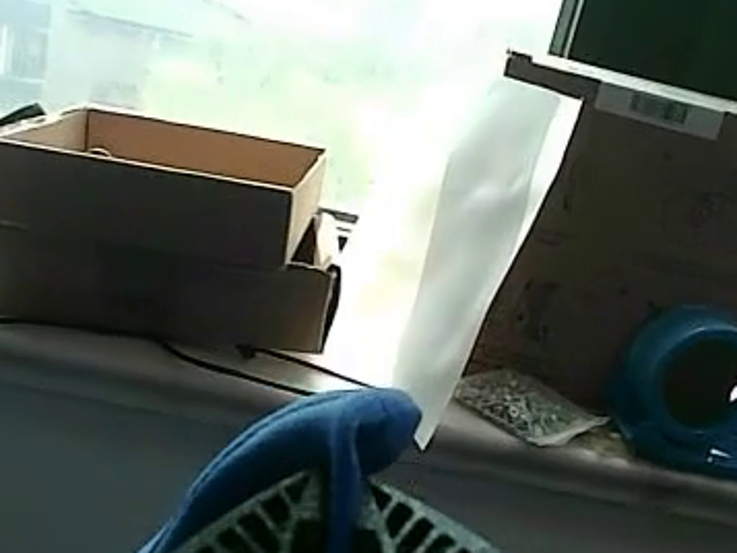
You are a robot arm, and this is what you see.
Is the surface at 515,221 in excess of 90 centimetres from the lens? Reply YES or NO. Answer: NO
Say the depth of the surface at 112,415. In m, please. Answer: 0.523 metres
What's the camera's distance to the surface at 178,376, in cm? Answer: 51.7 centimetres
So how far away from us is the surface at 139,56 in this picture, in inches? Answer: 35.1 inches
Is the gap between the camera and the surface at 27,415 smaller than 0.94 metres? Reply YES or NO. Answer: YES
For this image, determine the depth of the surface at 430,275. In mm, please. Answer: 573 millimetres
